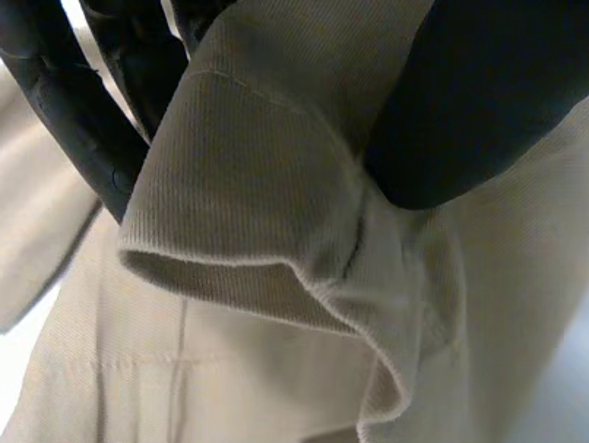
* **the spot at pixel x=40, y=269 camera range:** 0.33 m.
* **the spot at pixel x=564, y=382 distance from lens:** 0.17 m.
* **distance from camera to the spot at pixel x=575, y=404:** 0.16 m.
* **range to the spot at pixel x=35, y=272:** 0.33 m.
* **distance the spot at pixel x=35, y=272 to the spot at pixel x=564, y=382:** 0.28 m.
* **real distance the spot at pixel x=575, y=404 to the spot at pixel x=40, y=269:** 0.28 m.
